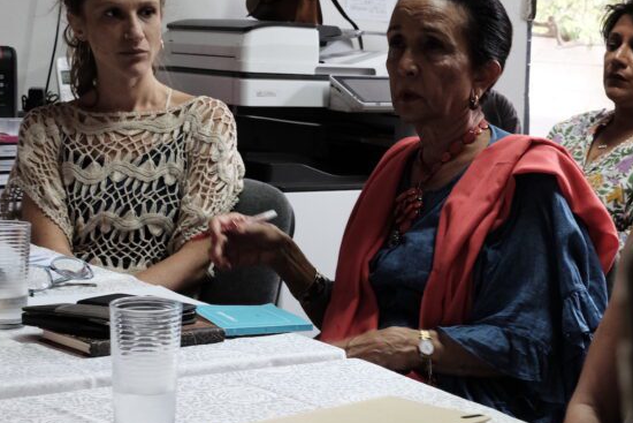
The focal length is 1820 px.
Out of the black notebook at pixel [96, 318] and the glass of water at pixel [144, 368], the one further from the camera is the black notebook.
